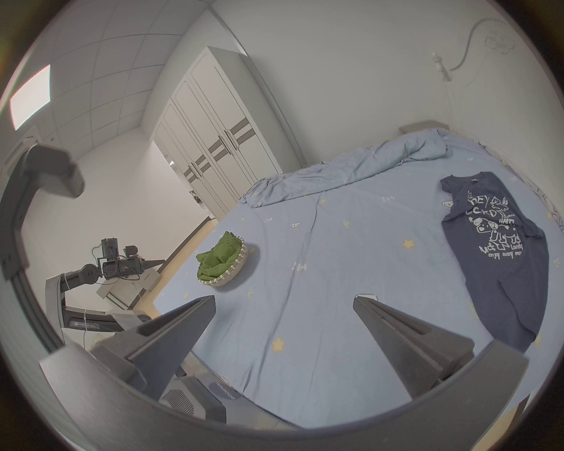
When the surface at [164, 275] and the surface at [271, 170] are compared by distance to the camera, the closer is the surface at [271, 170].
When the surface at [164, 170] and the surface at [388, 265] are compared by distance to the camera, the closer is the surface at [388, 265].
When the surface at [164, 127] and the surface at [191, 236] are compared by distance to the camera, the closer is the surface at [164, 127].
